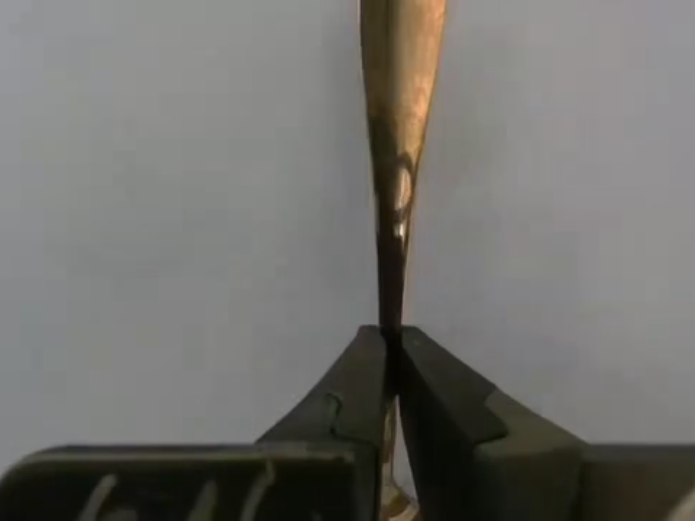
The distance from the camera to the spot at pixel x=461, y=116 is 11.7 centimeters.
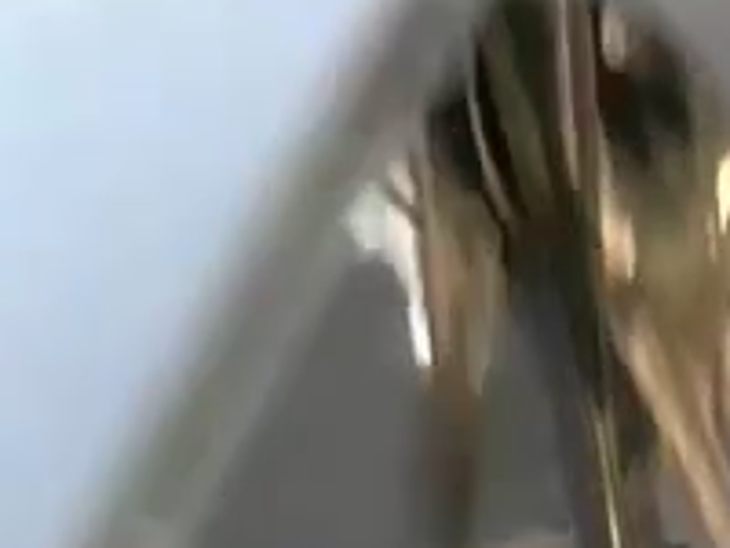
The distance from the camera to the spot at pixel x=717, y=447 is 20.8 centimeters.
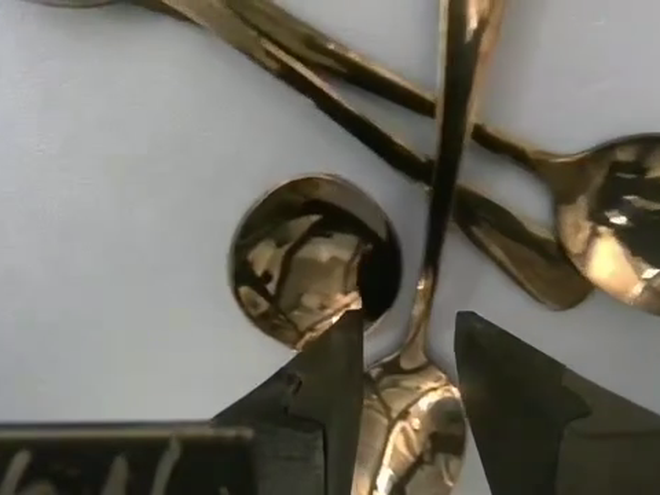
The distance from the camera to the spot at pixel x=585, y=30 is 8.8 centimeters.
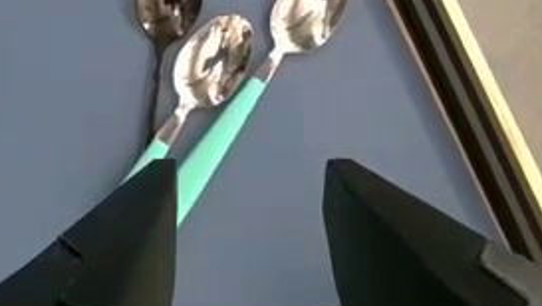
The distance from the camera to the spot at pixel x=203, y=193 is 37.4 centimeters.
